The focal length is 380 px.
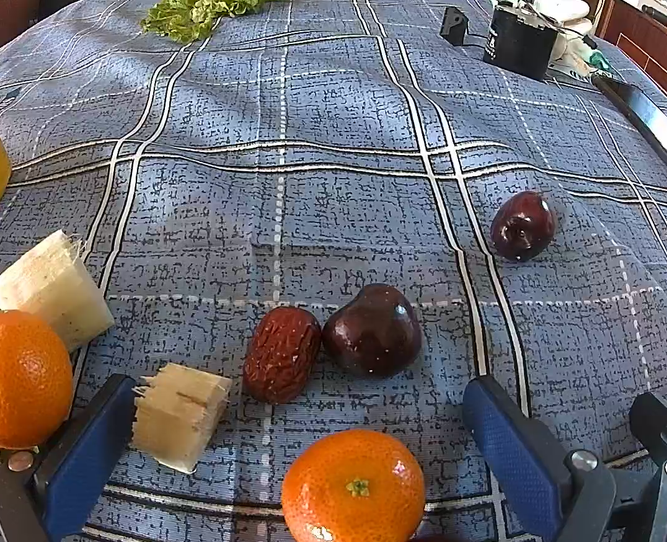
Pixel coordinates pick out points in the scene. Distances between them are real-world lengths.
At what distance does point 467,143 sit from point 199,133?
14.0 centimetres

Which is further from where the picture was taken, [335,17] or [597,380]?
[335,17]

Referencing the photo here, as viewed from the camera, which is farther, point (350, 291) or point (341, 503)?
point (350, 291)

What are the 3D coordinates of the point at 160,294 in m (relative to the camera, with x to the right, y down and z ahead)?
(-0.062, 0.009, 0.127)

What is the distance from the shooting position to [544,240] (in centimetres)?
13.9

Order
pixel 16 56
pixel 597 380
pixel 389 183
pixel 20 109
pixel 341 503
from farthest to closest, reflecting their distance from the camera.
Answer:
pixel 16 56 > pixel 20 109 > pixel 389 183 > pixel 597 380 > pixel 341 503

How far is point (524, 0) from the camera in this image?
0.23 metres

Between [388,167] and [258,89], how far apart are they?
3.87 inches

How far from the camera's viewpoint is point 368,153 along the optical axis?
0.585ft

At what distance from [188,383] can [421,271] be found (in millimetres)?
91

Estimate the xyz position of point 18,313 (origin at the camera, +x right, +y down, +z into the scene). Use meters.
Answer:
(-0.086, 0.012, 0.078)

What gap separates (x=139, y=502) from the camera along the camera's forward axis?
0.281 ft

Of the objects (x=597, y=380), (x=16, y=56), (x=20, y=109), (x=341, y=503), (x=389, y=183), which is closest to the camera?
(x=341, y=503)

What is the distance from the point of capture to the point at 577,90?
27.0 cm

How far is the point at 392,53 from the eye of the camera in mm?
245

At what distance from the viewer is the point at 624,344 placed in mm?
126

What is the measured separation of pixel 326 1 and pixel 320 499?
1.437ft

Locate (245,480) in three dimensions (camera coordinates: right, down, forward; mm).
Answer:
(-24, 60, 95)

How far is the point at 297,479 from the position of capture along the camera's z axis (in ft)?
0.25

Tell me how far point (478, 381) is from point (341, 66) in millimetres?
213

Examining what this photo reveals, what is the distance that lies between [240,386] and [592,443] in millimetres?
126

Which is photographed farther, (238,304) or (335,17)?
(335,17)

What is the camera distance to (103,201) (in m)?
0.15
